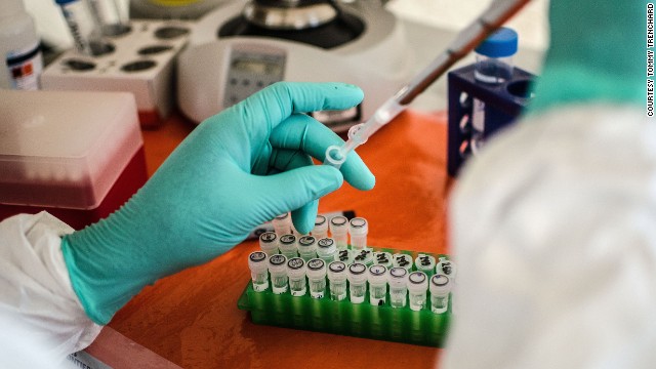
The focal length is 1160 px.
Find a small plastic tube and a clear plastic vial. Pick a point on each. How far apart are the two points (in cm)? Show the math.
Small plastic tube: pixel (317, 278), depth ≈ 78.6 cm
Clear plastic vial: pixel (491, 75), depth ≈ 90.6 cm
Gap in the image plane ≈ 20.1 cm
Depth gap = 90.6 - 78.6 = 12.0 cm
Distance = √(gap in the image plane² + depth gap²) = √(20.1² + 12.0²) = 23.4 cm
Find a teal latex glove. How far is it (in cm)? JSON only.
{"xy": [215, 194], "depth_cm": 73.8}
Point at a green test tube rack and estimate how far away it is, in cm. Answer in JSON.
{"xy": [349, 316], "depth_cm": 78.6}
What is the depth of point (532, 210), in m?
0.514
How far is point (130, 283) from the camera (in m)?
0.762
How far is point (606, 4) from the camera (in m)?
0.558
